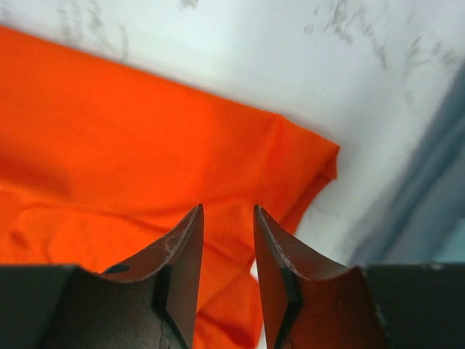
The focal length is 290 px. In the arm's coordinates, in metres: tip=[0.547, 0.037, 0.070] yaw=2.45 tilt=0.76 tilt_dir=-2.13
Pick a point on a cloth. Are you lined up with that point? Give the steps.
Cloth: at (112, 148)
Going straight down, the gripper lands at: (237, 196)
Gap right in the picture ≈ -0.095 m
Gap up in the picture ≈ 0.034 m
Picture right, in the arm's axes = (cos(yaw), sin(yaw)) = (cos(2.45), sin(2.45)) = (-0.770, 0.638)
Picture up, in the arm's axes = (-sin(yaw), cos(yaw)) = (-0.638, -0.770)
Move = gap right * picture right + gap up * picture up = -0.095 * (-0.770, 0.638) + 0.034 * (-0.638, -0.770) = (0.051, -0.087) m
Target = tip + move = (0.547, 0.037) + (0.051, -0.087) = (0.598, -0.050) m
Length of the move = sqrt(0.051^2 + (-0.087)^2) = 0.101 m
Lined up (within 0.02 m)? 0.101 >= 0.02, so no
